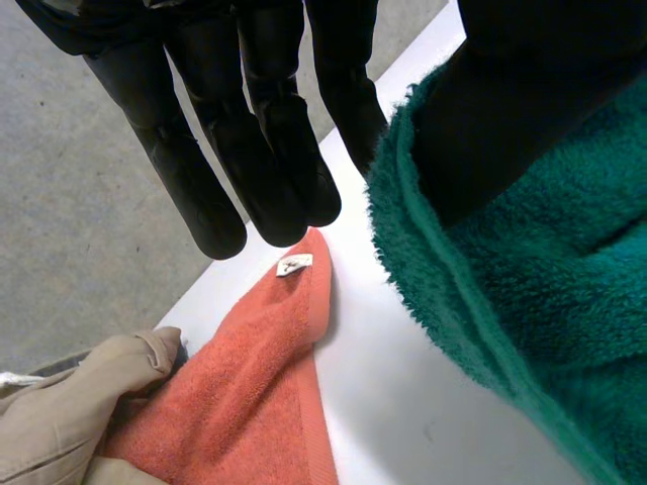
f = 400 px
- Is it point (35, 162) or point (279, 320) that's farther from the camera?
- Point (35, 162)
- Is it point (446, 407) or point (173, 393) that's farther from the camera?
- Point (173, 393)
- Is it point (116, 250) or point (251, 444) that's farther from the camera?
- Point (116, 250)
- So is point (25, 107) further from the camera than 300 millimetres, would you say? Answer yes or no.
- Yes
- I'd like to know the distance between point (173, 393) and point (251, 444).
- 69 millimetres
